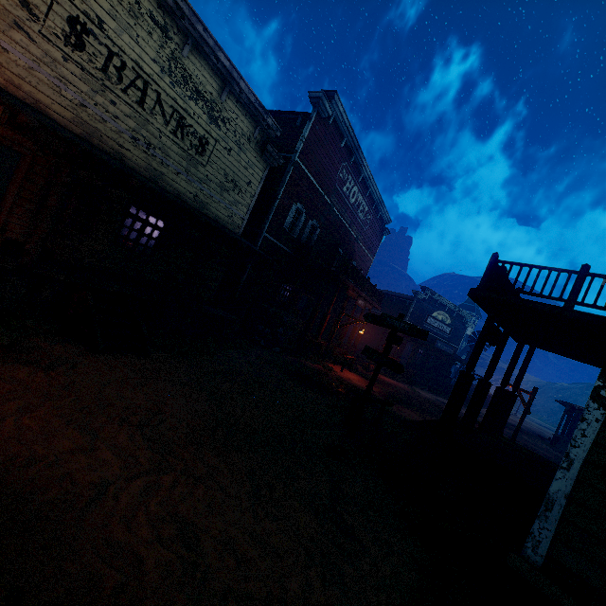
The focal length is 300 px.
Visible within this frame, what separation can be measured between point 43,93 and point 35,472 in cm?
816

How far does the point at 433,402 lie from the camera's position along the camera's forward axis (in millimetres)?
20156

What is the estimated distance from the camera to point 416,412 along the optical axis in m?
14.5

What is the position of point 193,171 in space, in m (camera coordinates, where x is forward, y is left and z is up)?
(10.52, 3.80, 4.55)

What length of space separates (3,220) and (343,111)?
1523 cm

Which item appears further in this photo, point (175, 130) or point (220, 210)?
point (220, 210)

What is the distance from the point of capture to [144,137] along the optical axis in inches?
349

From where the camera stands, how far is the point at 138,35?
7934 millimetres

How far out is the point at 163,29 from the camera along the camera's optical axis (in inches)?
328

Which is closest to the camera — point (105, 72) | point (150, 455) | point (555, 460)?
point (150, 455)

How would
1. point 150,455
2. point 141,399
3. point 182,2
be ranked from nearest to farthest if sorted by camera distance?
point 150,455
point 141,399
point 182,2

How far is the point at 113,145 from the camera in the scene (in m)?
8.30

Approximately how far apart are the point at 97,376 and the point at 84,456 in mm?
2192

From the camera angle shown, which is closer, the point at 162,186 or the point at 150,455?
the point at 150,455

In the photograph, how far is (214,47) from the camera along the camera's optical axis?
9312mm

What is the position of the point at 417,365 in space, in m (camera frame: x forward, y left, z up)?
(31.80, -11.97, -6.61)

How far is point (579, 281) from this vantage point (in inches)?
271

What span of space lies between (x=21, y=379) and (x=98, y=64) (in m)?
7.71

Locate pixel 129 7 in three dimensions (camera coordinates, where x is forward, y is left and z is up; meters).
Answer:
(7.57, 4.34, 7.39)

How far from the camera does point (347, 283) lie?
17.0 meters

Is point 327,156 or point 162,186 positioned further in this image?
point 327,156

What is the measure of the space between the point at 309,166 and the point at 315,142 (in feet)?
3.88

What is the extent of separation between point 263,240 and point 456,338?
28.2 m
